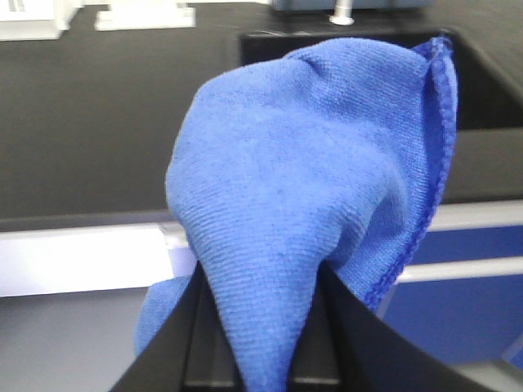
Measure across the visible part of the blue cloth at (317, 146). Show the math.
Actual size ≈ 8.6 cm
Edges: (281, 59), (381, 296)
Size in the image = √((381 - 281)² + (296 - 59)²) = 257 px
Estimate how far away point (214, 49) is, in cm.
86.0
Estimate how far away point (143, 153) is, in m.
0.602
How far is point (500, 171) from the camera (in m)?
0.579
